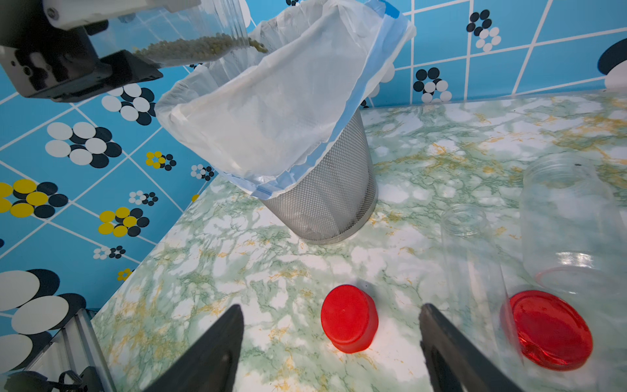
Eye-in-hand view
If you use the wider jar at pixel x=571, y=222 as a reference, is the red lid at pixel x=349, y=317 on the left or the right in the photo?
left
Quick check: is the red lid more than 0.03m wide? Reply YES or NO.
YES
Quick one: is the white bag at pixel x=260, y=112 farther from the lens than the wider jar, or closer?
closer
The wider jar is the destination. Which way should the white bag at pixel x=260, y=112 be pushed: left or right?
right
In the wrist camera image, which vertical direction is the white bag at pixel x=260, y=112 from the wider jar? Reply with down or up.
up
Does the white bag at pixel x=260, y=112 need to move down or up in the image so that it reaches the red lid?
down
